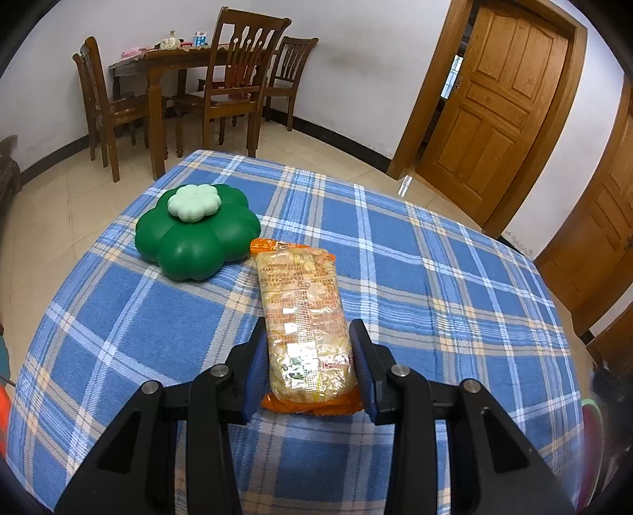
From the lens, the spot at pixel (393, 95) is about 55 inches away.
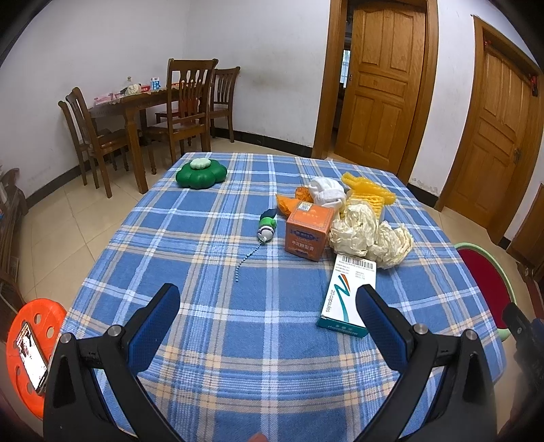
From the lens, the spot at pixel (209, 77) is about 47 inches away.
